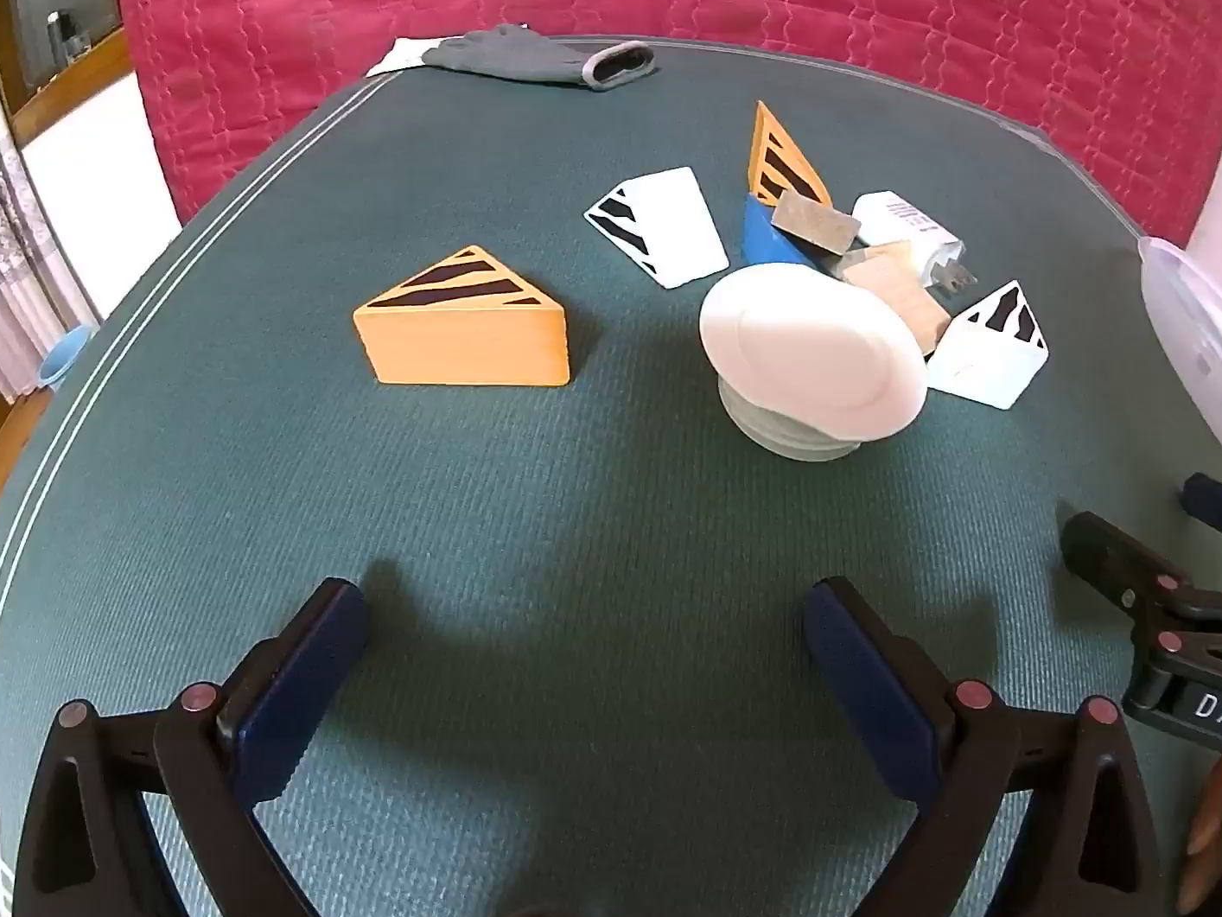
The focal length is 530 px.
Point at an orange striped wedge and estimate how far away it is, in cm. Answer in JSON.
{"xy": [467, 321], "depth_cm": 13.1}
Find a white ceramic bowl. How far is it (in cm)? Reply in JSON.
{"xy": [813, 364], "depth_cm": 13.1}
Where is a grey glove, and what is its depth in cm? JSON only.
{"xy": [532, 55], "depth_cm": 32.9}
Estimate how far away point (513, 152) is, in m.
0.251
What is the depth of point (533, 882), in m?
0.076
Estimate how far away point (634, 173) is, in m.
0.233
